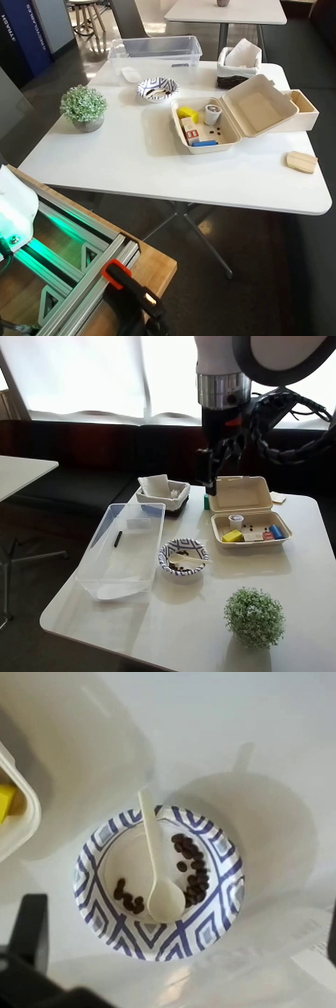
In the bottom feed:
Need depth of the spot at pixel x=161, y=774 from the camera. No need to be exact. 47 cm
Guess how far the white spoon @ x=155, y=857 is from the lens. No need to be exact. 47 cm
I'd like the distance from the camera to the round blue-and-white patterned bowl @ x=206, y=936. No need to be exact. 49 cm
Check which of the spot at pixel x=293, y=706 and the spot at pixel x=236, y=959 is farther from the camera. The spot at pixel x=236, y=959
